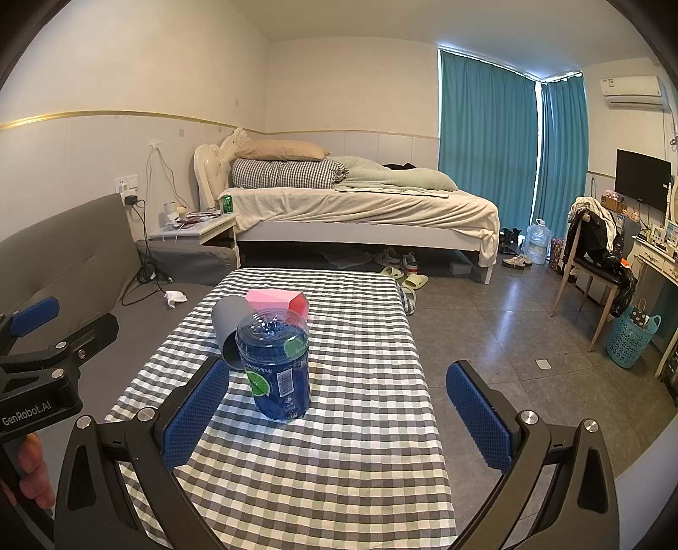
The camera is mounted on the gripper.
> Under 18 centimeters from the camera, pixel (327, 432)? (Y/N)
N.
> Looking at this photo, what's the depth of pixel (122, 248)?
Roughly 85.6 centimeters from the viewpoint.
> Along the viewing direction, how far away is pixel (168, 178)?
The camera is 126.6 centimeters from pixel (168, 178).
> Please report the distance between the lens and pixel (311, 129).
Pixel (311, 129) sits about 270.1 centimeters away.
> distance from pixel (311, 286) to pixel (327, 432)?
I get 34.9 centimeters.
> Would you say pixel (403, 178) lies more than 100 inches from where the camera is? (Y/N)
N.
